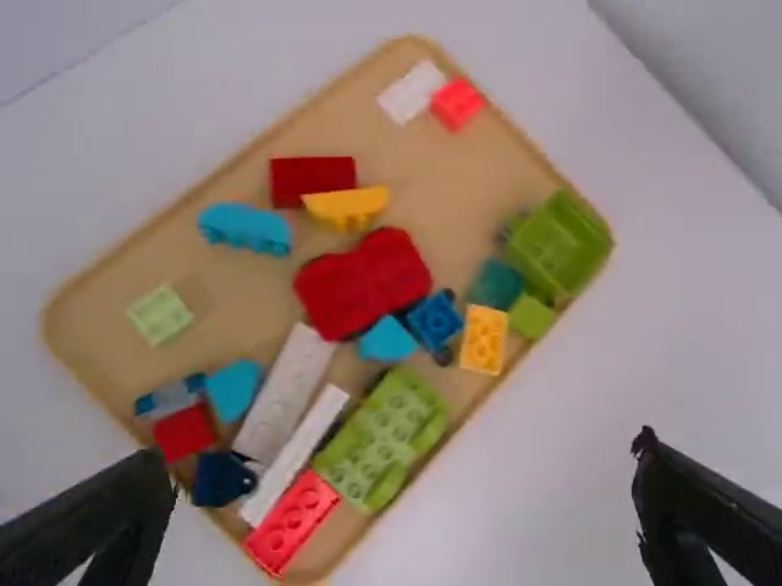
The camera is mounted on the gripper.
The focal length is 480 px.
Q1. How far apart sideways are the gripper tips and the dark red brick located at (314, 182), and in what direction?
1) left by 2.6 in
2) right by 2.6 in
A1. 1

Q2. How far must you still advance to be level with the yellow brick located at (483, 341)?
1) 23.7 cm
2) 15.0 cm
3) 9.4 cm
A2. 1

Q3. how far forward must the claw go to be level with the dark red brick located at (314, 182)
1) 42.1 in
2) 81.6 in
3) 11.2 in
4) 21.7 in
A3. 3

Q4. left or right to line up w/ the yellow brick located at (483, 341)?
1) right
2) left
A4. 1

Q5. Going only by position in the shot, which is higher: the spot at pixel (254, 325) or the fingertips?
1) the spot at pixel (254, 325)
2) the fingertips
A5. 1

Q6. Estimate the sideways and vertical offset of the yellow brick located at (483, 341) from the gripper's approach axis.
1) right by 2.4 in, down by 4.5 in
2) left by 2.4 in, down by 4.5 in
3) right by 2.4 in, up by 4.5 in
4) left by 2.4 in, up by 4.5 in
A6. 1

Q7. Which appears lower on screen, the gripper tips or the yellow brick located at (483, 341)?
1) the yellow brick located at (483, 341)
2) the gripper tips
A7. 2

